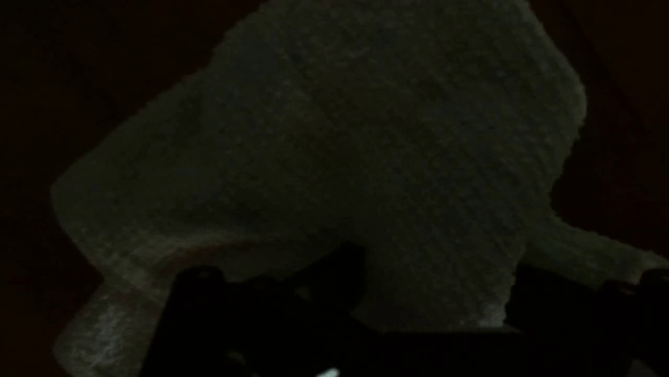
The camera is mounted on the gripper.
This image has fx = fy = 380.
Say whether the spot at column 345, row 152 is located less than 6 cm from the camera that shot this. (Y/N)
N
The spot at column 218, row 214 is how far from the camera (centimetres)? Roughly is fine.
14
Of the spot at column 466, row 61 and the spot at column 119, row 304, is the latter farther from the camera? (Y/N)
Y
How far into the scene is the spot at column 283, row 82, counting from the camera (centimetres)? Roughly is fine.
13
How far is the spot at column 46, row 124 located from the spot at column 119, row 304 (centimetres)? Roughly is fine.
7
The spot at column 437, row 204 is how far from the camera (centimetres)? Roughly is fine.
13
